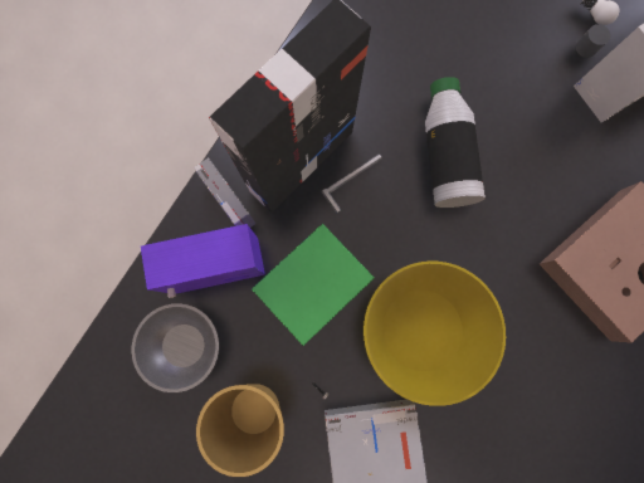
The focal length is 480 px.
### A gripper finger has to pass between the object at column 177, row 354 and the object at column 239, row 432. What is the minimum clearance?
25 mm

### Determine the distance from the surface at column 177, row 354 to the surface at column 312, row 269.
159 mm

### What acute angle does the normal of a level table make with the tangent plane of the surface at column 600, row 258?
90°

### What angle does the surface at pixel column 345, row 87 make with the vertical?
0°

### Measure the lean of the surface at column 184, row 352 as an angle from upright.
90°

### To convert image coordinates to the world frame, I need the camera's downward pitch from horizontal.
81°

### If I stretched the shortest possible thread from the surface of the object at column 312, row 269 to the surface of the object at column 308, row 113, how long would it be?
49 mm

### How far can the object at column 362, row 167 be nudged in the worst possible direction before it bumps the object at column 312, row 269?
22 mm

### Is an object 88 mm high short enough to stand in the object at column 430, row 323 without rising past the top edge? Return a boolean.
false

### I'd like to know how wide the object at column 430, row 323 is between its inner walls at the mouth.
123 mm

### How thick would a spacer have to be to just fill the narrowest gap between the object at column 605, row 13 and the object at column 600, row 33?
15 mm

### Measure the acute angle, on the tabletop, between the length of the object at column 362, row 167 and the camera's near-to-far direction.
54°

